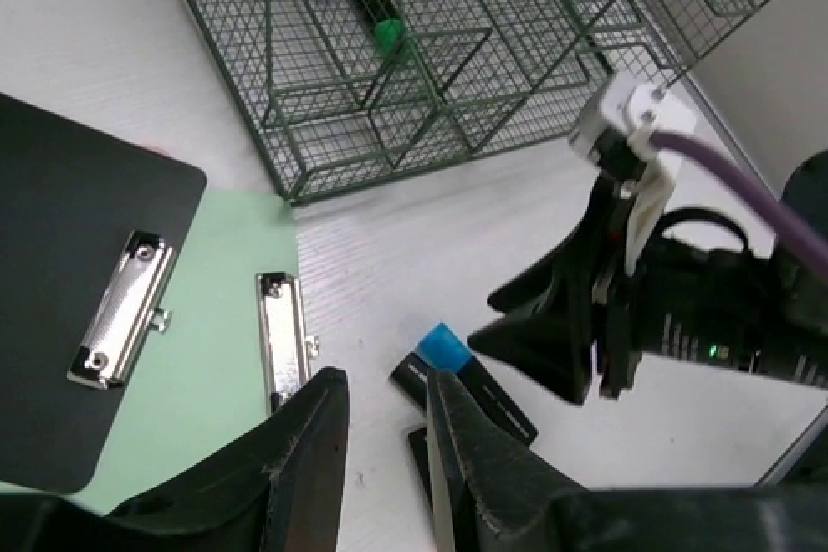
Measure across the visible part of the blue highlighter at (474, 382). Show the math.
Physical size ≈ 10.3 cm
Endpoints: (427, 335), (531, 439)
Size in the image = √((531 − 427)² + (439 − 335)²) = 147 px
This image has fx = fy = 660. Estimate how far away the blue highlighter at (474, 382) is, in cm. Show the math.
Depth = focal length × physical size ÷ size in the image = 660 × 10.3 ÷ 147 = 46.2 cm
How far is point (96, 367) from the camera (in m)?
0.361
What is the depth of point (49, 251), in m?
0.378
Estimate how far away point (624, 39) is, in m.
0.703
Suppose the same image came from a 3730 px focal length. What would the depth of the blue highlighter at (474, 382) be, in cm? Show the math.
Depth = focal length × physical size ÷ size in the image = 3730 × 10.3 ÷ 147 = 261.4 cm
